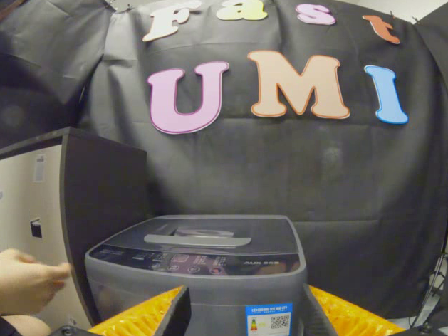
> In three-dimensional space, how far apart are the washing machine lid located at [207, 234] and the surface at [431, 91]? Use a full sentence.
The direct distance between the washing machine lid located at [207, 234] and the surface at [431, 91] works out to 107.9 cm.
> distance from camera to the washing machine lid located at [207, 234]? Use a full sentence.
The depth of the washing machine lid located at [207, 234] is 42.5 cm.
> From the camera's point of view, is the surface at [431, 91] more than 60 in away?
No.
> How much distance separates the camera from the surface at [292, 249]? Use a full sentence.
The range from the camera to the surface at [292, 249] is 32.4 cm.
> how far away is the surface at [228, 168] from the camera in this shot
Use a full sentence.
From the lens, the surface at [228, 168] is about 70.6 cm away.
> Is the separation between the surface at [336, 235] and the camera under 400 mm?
No.
